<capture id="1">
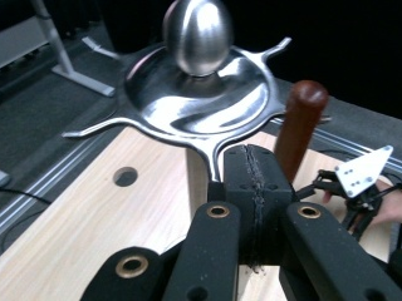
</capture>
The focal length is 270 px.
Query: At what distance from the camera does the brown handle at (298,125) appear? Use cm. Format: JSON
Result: {"estimate_cm": 12.9}
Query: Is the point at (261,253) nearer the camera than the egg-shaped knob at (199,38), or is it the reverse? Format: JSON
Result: {"estimate": "point at (261,253)"}
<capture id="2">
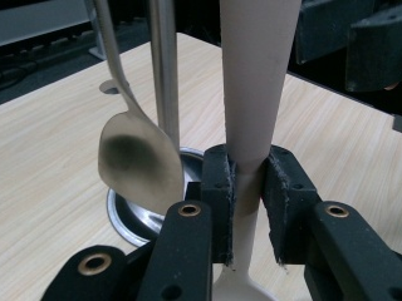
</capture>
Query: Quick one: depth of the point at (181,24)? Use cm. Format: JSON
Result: {"estimate_cm": 161.1}
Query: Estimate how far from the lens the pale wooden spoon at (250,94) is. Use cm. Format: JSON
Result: {"estimate_cm": 7.0}
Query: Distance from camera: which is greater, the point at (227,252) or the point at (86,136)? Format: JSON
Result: {"estimate": "point at (86,136)"}
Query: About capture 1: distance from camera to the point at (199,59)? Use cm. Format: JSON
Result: {"estimate_cm": 11.8}
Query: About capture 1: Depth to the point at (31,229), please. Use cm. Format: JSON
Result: {"estimate_cm": 51.1}
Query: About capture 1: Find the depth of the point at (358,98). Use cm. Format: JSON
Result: {"estimate_cm": 134.9}
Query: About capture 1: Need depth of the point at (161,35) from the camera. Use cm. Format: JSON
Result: {"estimate_cm": 158.3}
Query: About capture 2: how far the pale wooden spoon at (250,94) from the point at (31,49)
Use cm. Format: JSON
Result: {"estimate_cm": 228.3}
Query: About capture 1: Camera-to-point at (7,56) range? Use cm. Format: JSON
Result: {"estimate_cm": 153.6}
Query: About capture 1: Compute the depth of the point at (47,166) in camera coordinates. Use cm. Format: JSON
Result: {"estimate_cm": 141.2}
